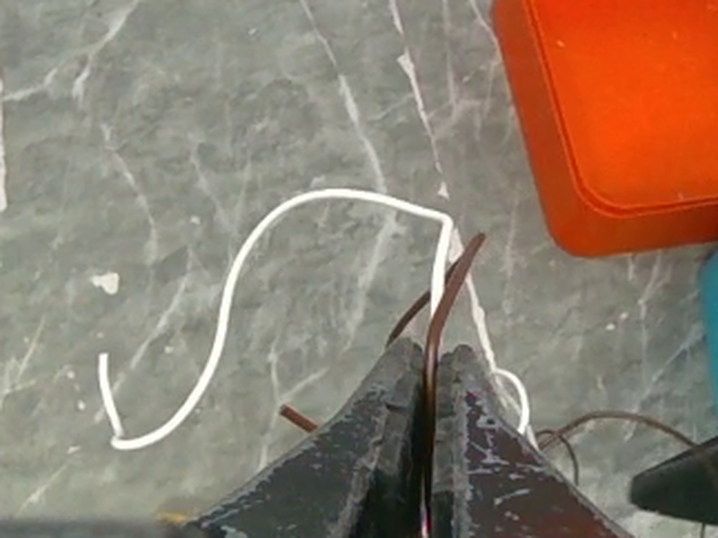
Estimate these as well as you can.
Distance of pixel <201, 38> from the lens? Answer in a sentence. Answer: From the viewpoint of this photo, pixel <201, 38> is 0.551 m away.
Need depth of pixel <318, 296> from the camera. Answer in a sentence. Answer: From the viewpoint of this photo, pixel <318, 296> is 0.499 m away.
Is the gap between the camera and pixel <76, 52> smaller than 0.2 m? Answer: no
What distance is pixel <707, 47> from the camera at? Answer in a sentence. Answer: The camera's distance to pixel <707, 47> comes out to 0.583 m.
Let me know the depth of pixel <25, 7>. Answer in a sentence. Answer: From the lens, pixel <25, 7> is about 0.547 m away.
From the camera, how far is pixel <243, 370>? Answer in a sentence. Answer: The camera is separated from pixel <243, 370> by 0.480 m.
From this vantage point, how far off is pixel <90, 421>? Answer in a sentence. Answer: The photo places pixel <90, 421> at a depth of 0.465 m.
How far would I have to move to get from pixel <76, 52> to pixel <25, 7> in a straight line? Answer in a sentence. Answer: distance from pixel <76, 52> to pixel <25, 7> is roughly 0.040 m
